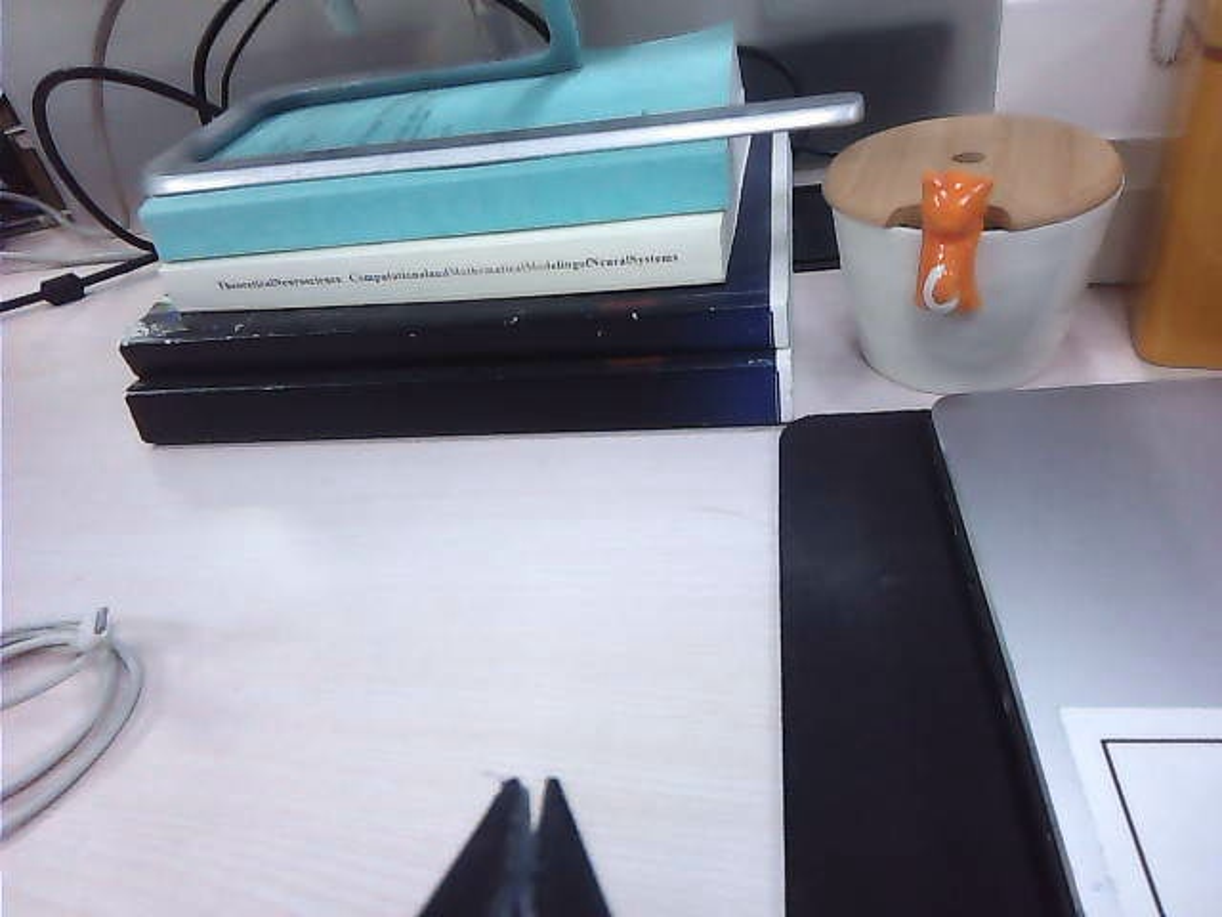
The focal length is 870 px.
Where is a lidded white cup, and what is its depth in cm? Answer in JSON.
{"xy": [970, 247], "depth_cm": 29.5}
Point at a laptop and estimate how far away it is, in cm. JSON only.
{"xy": [1096, 574], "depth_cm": 25.7}
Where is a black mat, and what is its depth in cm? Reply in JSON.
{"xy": [890, 650], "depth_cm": 26.0}
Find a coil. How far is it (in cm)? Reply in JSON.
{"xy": [60, 715], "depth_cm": 28.1}
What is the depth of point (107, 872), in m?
0.23
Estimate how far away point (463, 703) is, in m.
0.26
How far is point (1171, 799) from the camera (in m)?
0.20
